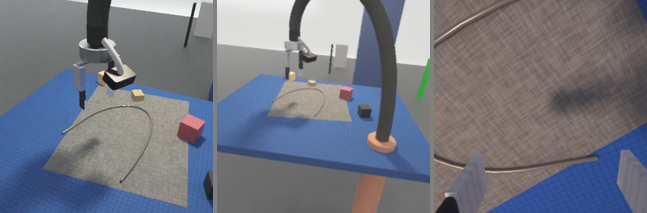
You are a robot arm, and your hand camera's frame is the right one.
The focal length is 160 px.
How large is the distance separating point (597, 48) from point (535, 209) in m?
0.255

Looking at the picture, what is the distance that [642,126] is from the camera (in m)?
0.212

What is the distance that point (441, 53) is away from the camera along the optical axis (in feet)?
0.648

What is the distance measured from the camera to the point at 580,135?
220mm

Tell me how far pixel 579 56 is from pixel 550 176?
174mm

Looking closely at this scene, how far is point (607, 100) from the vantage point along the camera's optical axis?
204 millimetres

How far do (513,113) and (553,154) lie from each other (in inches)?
3.18

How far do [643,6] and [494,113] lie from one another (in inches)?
8.44

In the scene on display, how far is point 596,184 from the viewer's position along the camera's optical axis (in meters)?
0.242

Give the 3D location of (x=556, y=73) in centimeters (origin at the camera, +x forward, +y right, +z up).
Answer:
(19.7, 2.0, 4.0)

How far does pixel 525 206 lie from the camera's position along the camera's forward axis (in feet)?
0.851

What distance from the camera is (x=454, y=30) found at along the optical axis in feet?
0.604

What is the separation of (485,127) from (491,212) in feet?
0.485

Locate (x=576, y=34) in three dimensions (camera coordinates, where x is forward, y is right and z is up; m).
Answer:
(0.184, 0.042, 0.082)

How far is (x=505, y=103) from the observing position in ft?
0.694

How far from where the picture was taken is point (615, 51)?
0.612 ft

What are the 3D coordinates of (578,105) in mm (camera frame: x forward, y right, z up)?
(208, 49, 1)
